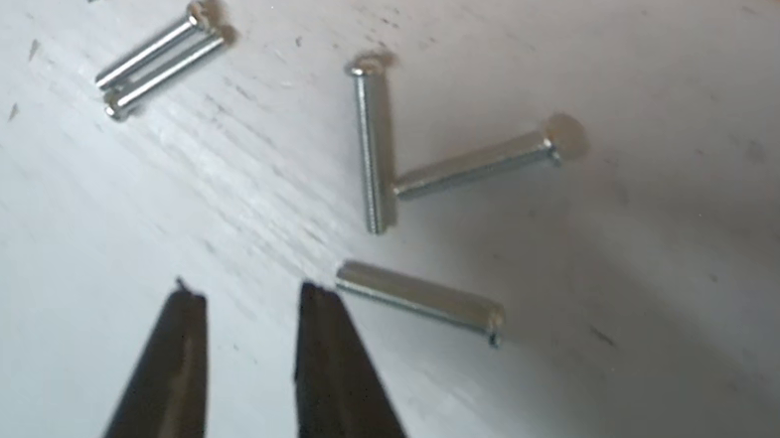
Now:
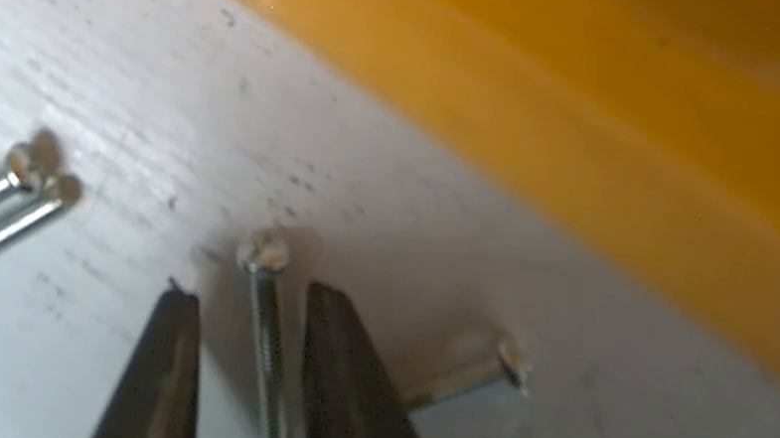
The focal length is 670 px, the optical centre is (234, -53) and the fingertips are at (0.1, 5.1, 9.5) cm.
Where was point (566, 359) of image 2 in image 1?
[593, 143]
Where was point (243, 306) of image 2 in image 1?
[349, 104]
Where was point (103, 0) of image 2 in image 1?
out of view
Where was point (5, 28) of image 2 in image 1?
out of view
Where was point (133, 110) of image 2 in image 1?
out of view
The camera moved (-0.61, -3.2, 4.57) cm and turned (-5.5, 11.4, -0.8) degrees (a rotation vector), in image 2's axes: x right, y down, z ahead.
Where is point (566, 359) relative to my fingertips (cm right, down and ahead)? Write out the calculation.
Match in image 1: (593, 143)
Lens distortion: small
Corrected for the turn = (593, 143) rotated by (5.5, -11.4, 0.8) degrees = (428, 66)
Shift in y = 66 − 359 = -293 px
Pixels from centre = 66 − (-53) = 119 px
Depth = (focal length × move down − pixels from centre × move ahead) / shift = (670 × (-3.2) − 119 × 4.57) / (-293) = (-2144 − 543.83) / (-293) = -2687.83 / (-293) = 9.2 cm
Right of the camera ≈ 4.5 cm
Down from the camera ≈ 5.3 cm
From the fingertips = (right, down, depth) − fingertips = (4.5, 5.3, 9.2) − (0.1, 5.1, 9.5) = (4.4, 0.2, -0.3) cm
Would closing now pinch that exact spot? maybe
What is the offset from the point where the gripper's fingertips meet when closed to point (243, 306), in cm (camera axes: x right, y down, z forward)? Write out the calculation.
Match in image 1: (349, 104)
Lens distortion: small
Corrected for the turn = (349, 104) rotated by (5.5, -11.4, 0.8) degrees = (212, 36)
Shift in y = 36 − 306 = -270 px
Pixels from centre = 36 − (-53) = 89 px
Depth = (focal length × move down − pixels from centre × move ahead) / shift = (670 × (-3.2) − 89 × 4.57) / (-270) = (-2144 − 406.73) / (-270) = -2550.73 / (-270) = 9.4 cm
Right of the camera ≈ 0.1 cm
Down from the camera ≈ 4.7 cm
From the fingertips = (right, down, depth) − fingertips = (0.1, 4.7, 9.4) − (0.1, 5.1, 9.5) = (0.0, -0.4, -0.1) cm
Would closing now pinch that exact spot? yes
